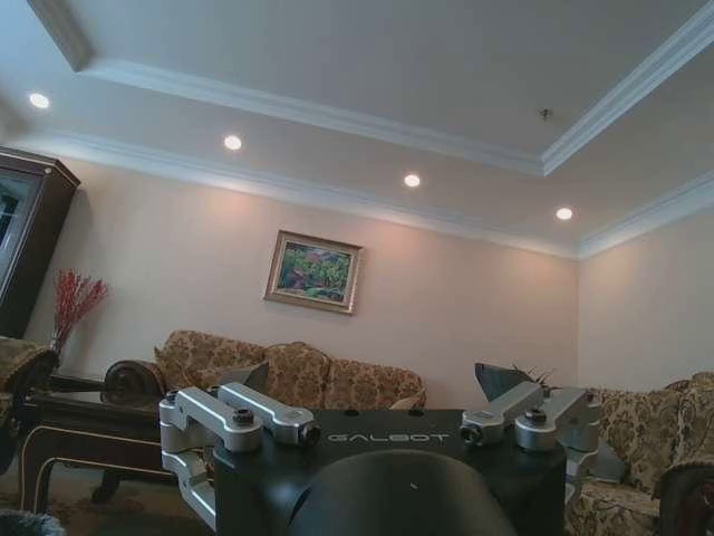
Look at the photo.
depth of the ceiling at pixel (368, 67)
2.81 meters
Depth-wise, point (488, 57) or point (205, 373): which comes first?
Point (488, 57)
Distance of the ceiling at pixel (368, 67) relative to point (488, 57)?
0.74 meters
Point (561, 362) or point (561, 40): which one is nearer the camera?
Point (561, 40)
Estimate how far from the lens point (343, 267) is.
4.11 meters
In this picture, how far from the camera is point (116, 278)?
3.78 meters
I need the actual distance from point (561, 40) to point (343, 267), not the on-screen one.
2.46 meters
